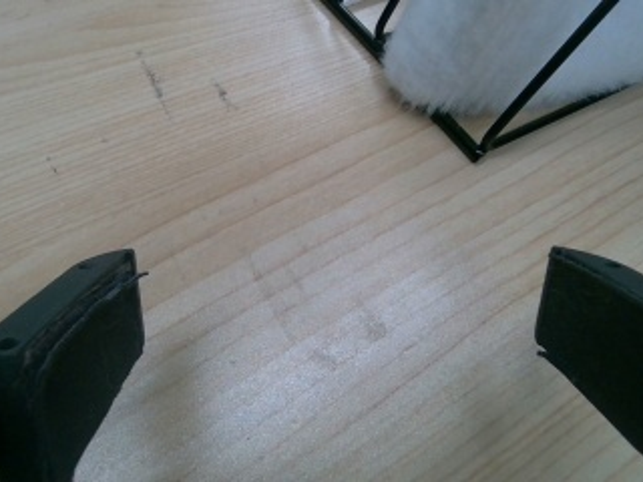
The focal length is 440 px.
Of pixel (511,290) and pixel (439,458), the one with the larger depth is pixel (511,290).
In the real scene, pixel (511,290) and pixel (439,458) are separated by 5.2 cm, point to point.
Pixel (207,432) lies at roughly 10.6 cm from the camera.
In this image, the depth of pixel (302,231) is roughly 13.5 cm.
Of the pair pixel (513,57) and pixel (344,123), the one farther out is pixel (344,123).
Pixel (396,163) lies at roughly 15.0 cm from the camera.
